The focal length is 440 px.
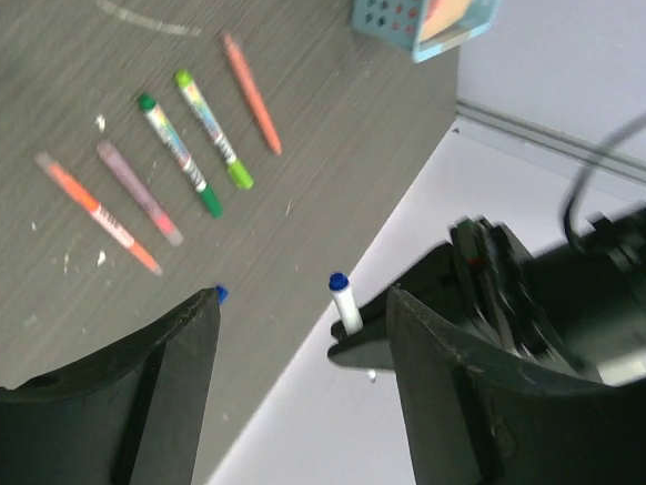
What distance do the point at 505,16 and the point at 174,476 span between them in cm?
80.7

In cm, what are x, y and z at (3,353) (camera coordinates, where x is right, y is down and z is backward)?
(-22.6, 7.9, -29.6)

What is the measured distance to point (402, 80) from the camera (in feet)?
2.017

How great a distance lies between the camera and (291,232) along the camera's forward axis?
558 millimetres

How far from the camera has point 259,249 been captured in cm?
51.4

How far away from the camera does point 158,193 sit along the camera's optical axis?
0.346 m

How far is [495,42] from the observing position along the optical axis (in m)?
0.758

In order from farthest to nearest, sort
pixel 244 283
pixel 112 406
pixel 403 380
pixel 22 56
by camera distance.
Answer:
pixel 244 283 > pixel 22 56 > pixel 403 380 > pixel 112 406

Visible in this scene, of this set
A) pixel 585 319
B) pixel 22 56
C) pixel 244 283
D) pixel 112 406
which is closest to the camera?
pixel 112 406

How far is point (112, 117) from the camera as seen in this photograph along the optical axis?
0.282 metres

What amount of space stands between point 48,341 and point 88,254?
0.076m

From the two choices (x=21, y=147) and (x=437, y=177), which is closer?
(x=21, y=147)

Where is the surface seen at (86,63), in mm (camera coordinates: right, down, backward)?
(-141, -107, -252)

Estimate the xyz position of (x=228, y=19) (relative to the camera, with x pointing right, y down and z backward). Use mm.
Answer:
(-71, -167, -321)

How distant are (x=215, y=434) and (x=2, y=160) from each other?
21.78 inches

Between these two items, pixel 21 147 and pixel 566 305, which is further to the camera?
pixel 21 147

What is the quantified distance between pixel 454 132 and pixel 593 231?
796mm

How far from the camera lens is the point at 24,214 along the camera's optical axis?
0.264m

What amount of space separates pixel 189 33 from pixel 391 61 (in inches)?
12.93

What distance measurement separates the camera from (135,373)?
7.7cm

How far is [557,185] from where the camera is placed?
2.757 ft

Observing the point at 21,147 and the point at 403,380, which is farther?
the point at 21,147
